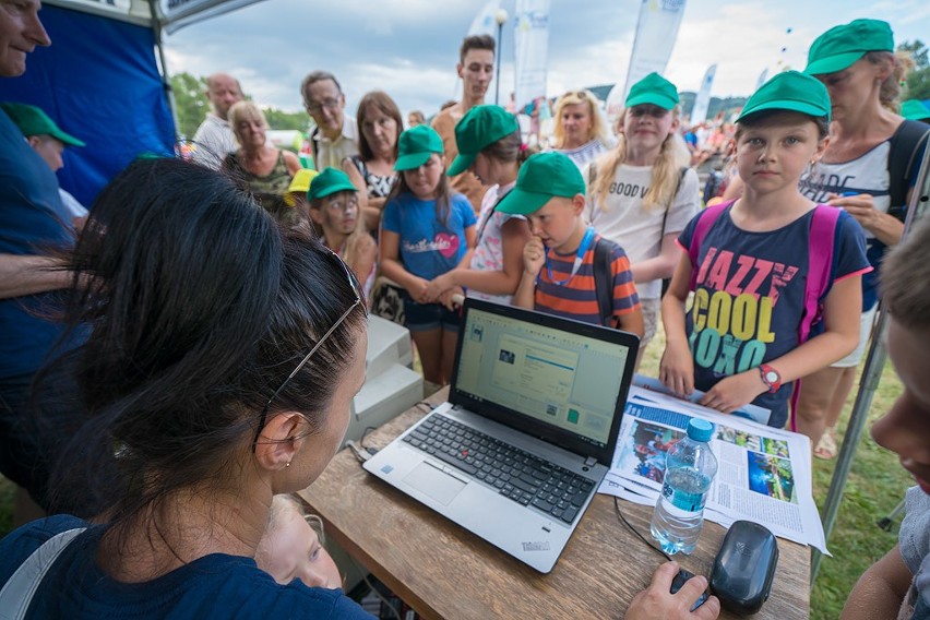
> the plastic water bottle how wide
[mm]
It's about 64 mm across.
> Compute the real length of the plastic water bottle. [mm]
Somewhere around 195 mm.
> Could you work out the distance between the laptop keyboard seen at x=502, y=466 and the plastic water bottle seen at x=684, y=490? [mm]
roughly 272 mm
